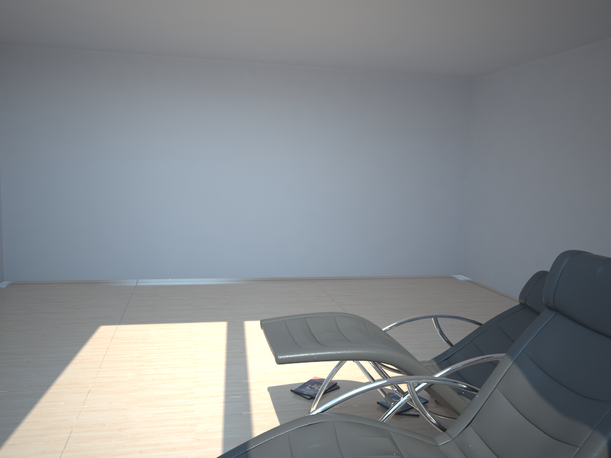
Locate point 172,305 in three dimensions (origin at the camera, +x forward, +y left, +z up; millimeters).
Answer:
(5950, 1499, -855)

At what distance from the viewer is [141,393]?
3.66 metres

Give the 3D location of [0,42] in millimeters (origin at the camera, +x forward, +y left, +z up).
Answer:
(6229, 3593, 2202)

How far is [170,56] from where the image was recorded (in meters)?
6.75

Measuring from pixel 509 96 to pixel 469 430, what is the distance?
554 cm

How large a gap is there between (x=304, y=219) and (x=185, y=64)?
2.57 m

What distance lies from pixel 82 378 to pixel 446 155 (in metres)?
5.77

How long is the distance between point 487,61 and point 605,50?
1430mm

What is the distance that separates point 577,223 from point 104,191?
5.60 meters

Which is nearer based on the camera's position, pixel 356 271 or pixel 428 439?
pixel 428 439

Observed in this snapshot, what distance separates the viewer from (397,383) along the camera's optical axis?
7.72 feet

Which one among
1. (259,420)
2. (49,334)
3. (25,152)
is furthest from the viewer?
(25,152)

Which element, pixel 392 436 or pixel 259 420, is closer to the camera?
pixel 392 436

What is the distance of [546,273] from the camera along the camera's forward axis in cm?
348

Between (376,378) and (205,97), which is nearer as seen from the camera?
(376,378)

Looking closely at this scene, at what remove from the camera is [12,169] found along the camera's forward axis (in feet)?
21.4

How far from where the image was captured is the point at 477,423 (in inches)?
90.6

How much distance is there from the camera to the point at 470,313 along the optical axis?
5998mm

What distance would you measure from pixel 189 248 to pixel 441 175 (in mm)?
3762

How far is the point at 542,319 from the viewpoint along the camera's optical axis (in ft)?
7.86

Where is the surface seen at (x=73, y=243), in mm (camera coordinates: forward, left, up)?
(6782, 2971, -180)

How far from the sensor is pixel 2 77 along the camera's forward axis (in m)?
6.38

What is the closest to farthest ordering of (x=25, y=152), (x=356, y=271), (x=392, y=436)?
(x=392, y=436)
(x=25, y=152)
(x=356, y=271)
